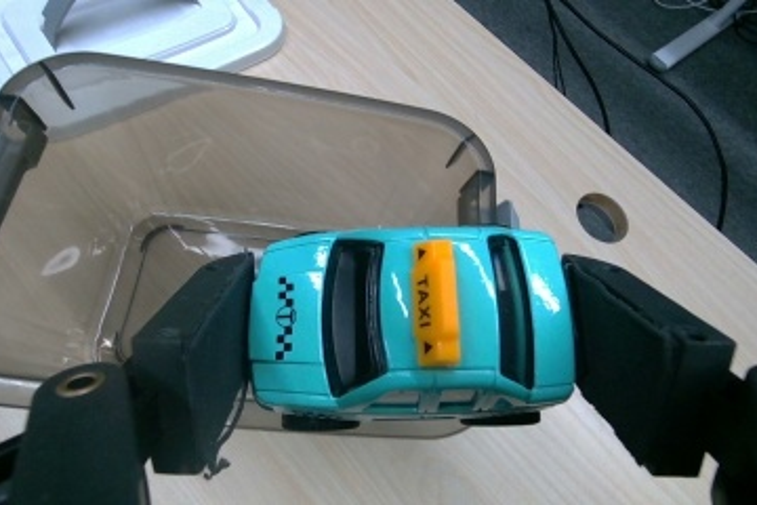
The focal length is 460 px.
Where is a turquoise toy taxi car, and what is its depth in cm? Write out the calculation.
Location: (413, 320)
Opposite edges: (250, 331), (570, 323)
Span in pixels = √((570 - 250)² + (331 - 323)²) = 320 px
Physical span ≈ 5.7 cm
Depth = focal length · physical span / span in pixels = 460 · 5.7 / 320 = 8.2 cm
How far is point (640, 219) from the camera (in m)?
0.41
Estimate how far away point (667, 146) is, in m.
1.39
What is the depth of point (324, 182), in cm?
30.1
